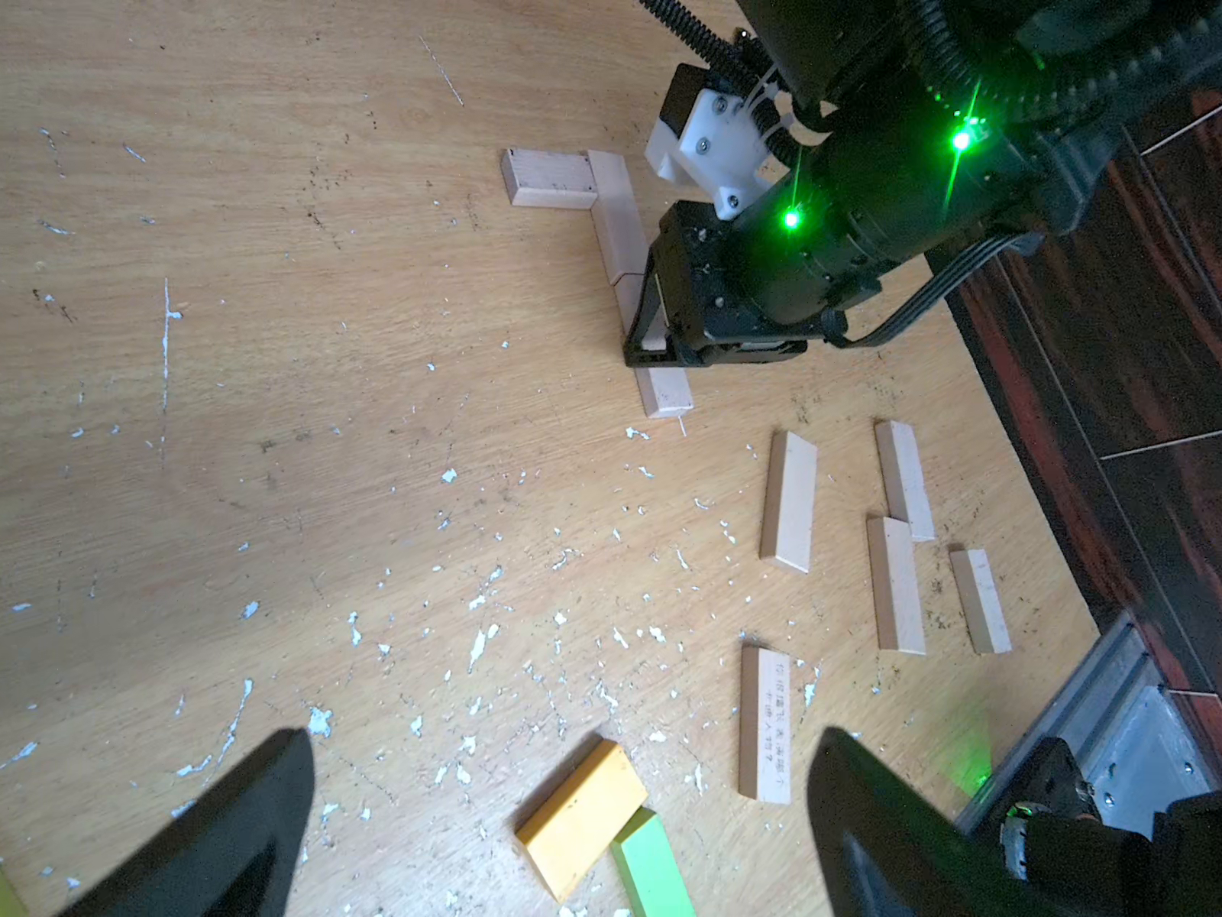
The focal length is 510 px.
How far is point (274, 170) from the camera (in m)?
0.27
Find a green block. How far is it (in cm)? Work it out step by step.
Position in the image: (641, 845)
Endpoints: (622, 879), (674, 859)
Span in the image = √((674 - 622)² + (879 - 859)²) = 56 px
True span ≈ 2.7 cm
Depth = focal length × true span / span in the image = 510 × 2.7 / 56 = 24.6 cm
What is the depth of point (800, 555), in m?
0.34
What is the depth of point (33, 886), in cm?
17.1
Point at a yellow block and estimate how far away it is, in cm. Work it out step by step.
Position in the image: (580, 819)
Endpoints: (555, 791), (609, 843)
Span in the image = √((609 - 555)² + (843 - 791)²) = 75 px
True span ≈ 3.3 cm
Depth = focal length × true span / span in the image = 510 × 3.3 / 75 = 22.4 cm
